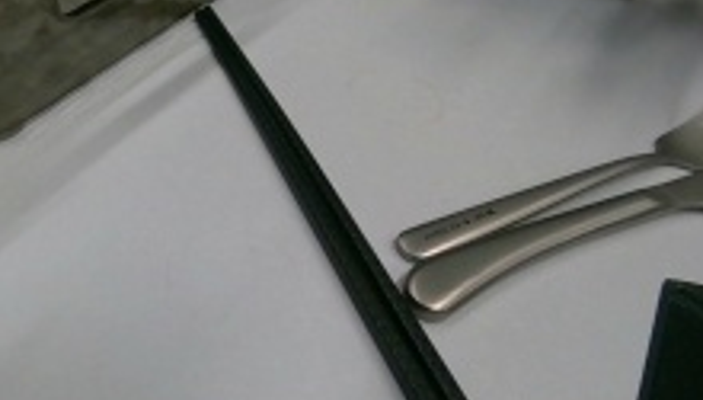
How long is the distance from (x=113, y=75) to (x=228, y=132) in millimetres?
55

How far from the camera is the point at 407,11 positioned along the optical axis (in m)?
0.349

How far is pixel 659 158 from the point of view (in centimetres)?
28.9

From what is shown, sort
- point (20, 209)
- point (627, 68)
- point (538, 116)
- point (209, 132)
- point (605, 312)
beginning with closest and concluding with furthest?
point (20, 209), point (605, 312), point (209, 132), point (538, 116), point (627, 68)

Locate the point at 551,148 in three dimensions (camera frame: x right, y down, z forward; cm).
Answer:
(7.5, -1.9, 28.6)

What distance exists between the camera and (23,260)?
190 mm

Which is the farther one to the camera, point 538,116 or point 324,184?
point 538,116

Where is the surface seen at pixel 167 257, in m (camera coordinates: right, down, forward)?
(-0.055, 0.017, 0.202)

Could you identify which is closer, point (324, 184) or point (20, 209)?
point (20, 209)

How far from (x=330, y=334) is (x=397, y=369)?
0.069 feet

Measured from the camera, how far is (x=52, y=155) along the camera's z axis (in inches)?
8.83

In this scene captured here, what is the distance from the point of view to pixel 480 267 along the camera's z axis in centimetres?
22.1

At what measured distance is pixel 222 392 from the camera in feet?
0.568

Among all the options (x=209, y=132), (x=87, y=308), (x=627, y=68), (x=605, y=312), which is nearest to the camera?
(x=87, y=308)

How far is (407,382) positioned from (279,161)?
0.310 ft

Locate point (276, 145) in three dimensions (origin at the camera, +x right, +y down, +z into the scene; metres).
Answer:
(-0.027, -0.019, 0.249)

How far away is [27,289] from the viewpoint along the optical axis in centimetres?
18.2

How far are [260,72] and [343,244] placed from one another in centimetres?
10.0

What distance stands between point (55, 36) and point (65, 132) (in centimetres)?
3.2

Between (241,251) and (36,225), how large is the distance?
63mm

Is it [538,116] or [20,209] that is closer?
[20,209]

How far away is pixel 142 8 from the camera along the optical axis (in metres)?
0.269

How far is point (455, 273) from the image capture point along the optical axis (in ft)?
0.709
